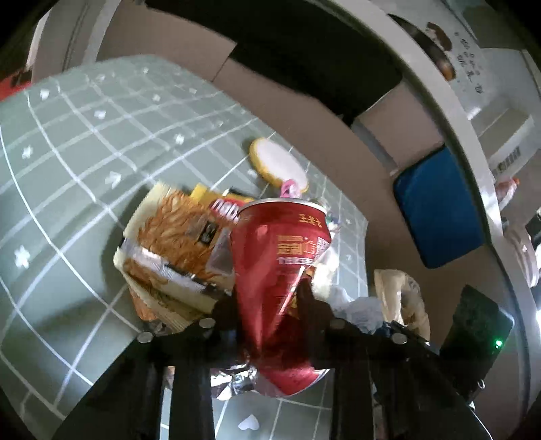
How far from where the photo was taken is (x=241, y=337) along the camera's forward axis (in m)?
0.077

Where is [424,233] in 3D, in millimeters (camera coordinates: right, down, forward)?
(406, 15, 439)

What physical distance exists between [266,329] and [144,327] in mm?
81

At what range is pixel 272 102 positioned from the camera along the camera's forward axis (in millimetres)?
363

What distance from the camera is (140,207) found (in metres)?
0.127

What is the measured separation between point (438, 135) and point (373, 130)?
15.4 cm

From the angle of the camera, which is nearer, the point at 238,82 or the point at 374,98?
the point at 374,98

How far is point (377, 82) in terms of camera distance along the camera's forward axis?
0.894 ft

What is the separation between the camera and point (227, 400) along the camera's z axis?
10.0cm

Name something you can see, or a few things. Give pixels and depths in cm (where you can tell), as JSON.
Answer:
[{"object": "orange noodle wrapper", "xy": [176, 244], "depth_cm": 12.6}, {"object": "green checked tablecloth", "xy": [68, 169]}, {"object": "red drink can", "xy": [281, 244], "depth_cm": 8.6}]

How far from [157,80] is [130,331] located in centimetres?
35.8

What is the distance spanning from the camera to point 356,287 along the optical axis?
27.7 cm

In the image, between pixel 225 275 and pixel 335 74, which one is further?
pixel 335 74

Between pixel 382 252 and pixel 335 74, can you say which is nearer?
pixel 335 74

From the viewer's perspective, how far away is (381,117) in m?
0.323

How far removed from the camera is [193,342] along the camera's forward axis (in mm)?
64

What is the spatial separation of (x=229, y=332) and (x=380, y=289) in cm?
33.6

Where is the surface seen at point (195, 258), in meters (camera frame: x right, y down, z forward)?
(-0.048, 0.019, 0.126)
